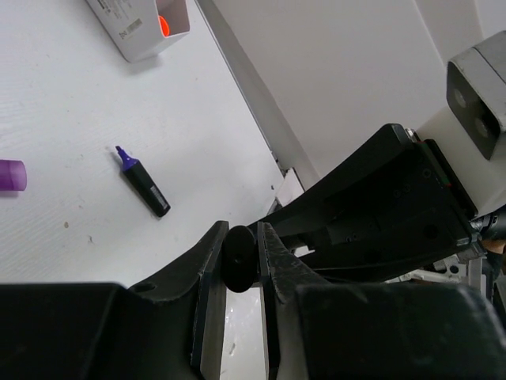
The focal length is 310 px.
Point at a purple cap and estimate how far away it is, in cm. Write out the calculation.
Position in the image: (13, 172)
Edges: (13, 161), (13, 190)
Apparent span = 190 - 161 = 29 px
Actual span ≈ 2.4 cm
Distance = focal length * actual span / apparent span = 310 * 2.4 / 29 = 25.7 cm
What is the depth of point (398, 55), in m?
0.75
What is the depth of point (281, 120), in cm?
86.0
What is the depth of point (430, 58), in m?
0.74
